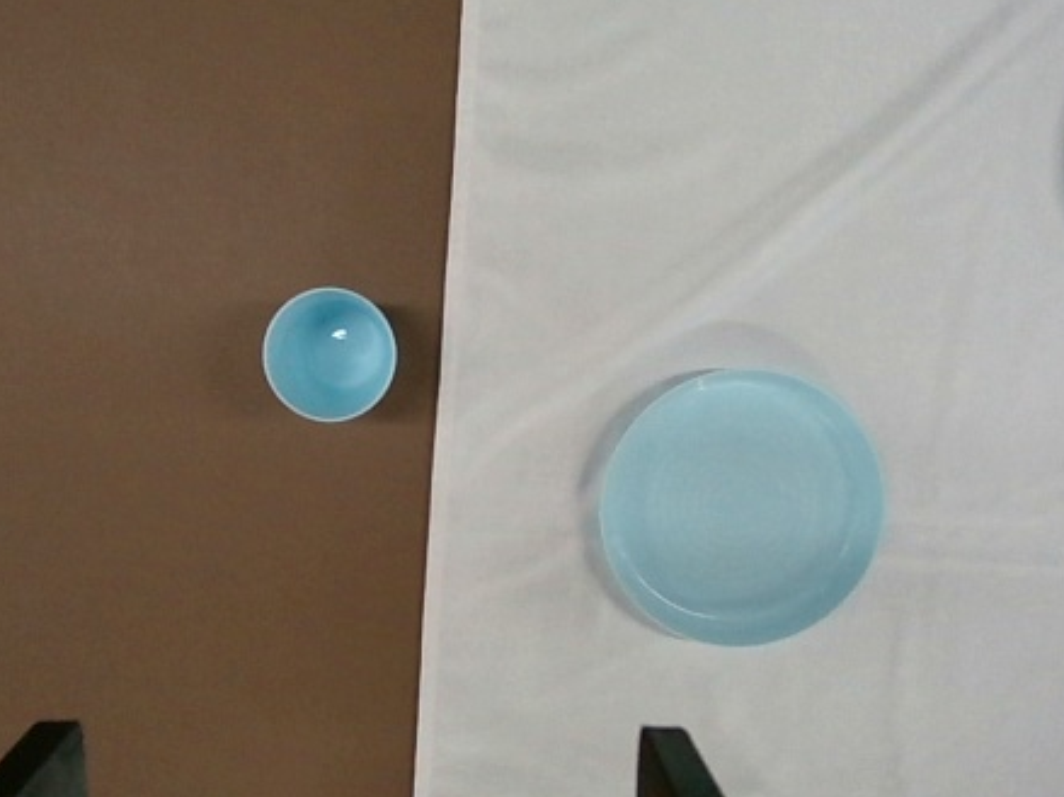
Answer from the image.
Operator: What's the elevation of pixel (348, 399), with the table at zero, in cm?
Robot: 2.1
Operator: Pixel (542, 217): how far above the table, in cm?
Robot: 0.0
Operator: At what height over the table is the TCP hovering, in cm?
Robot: 46.5
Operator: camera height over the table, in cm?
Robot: 62.1
